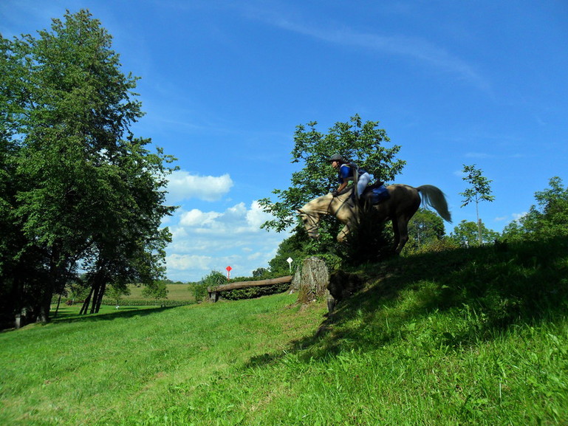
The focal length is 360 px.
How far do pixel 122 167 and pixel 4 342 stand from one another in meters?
13.1

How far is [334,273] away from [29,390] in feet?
23.9

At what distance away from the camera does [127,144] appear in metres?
26.7

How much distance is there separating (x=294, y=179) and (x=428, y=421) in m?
28.8

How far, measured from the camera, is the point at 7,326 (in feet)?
88.6

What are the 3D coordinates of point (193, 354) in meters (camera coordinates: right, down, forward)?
(-2.24, 3.50, 8.98)

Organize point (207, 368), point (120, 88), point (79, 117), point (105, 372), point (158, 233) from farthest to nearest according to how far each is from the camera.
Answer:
1. point (158, 233)
2. point (120, 88)
3. point (79, 117)
4. point (105, 372)
5. point (207, 368)

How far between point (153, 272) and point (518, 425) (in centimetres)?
4387

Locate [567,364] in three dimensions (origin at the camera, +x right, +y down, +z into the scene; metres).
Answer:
(2.37, 1.26, 3.01)

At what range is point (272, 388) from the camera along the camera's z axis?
4.82 m

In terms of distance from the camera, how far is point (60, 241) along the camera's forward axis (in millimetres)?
26707

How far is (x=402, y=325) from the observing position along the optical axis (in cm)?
513

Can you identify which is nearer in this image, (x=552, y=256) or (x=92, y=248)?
(x=552, y=256)

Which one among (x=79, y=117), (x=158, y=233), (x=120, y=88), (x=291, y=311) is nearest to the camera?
(x=291, y=311)

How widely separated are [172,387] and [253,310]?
30.2 feet

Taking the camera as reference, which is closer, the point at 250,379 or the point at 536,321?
the point at 536,321

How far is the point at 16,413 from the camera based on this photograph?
657 cm

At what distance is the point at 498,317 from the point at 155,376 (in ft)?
21.8

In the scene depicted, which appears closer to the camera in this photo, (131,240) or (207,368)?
(207,368)

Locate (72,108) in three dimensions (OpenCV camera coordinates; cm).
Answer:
(-1346, -666, 2297)

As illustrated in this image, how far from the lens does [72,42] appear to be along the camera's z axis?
26850 millimetres

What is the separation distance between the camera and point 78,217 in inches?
940

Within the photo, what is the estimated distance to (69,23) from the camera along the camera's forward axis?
27.8 metres
